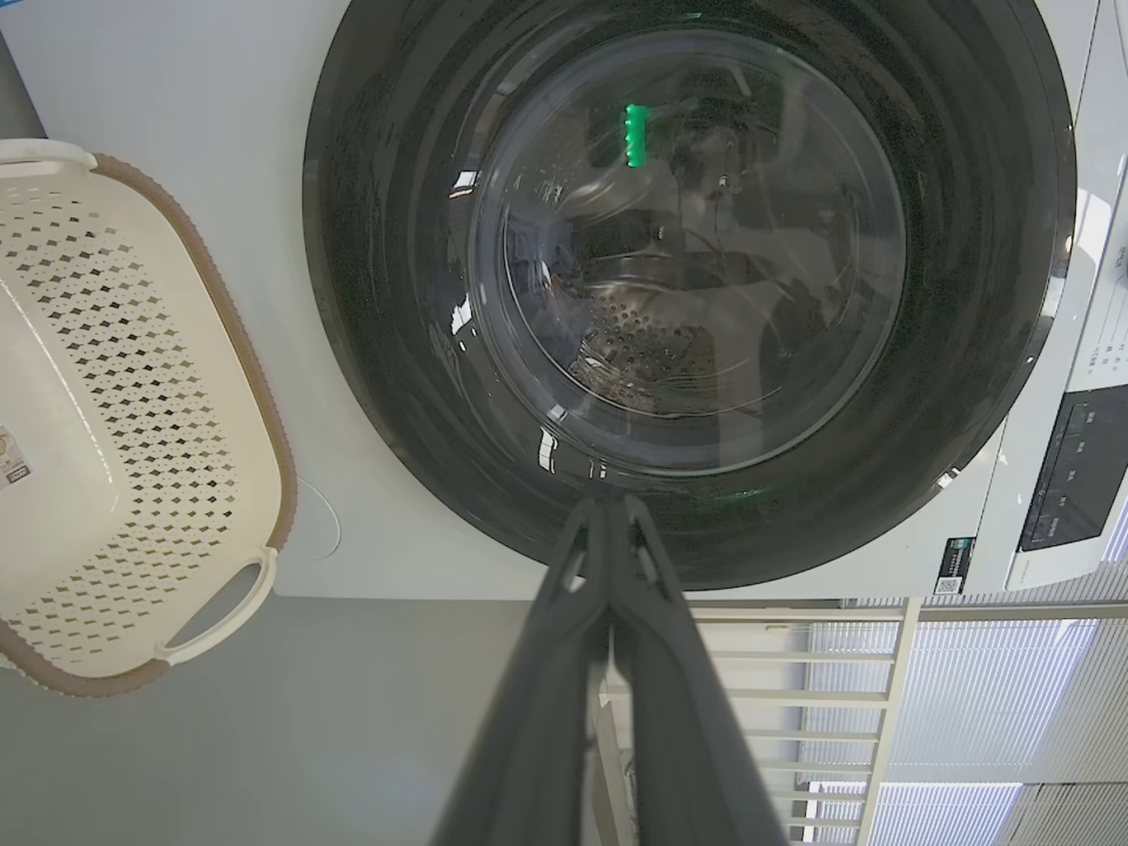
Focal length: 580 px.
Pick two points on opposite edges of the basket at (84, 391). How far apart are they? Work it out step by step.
True size ≈ 29.6 cm
Edges: (84, 150), (84, 695)
Size in the image = 695 − 150 = 545 px
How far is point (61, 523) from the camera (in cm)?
40.0
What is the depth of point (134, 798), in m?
0.435
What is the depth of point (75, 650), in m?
0.328
